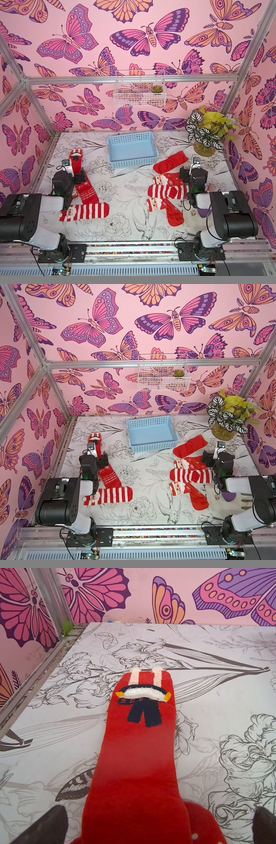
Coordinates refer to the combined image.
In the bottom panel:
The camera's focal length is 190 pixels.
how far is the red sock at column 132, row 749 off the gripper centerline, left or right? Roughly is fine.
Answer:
Probably 3cm left.
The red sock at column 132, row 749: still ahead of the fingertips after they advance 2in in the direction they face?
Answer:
Yep
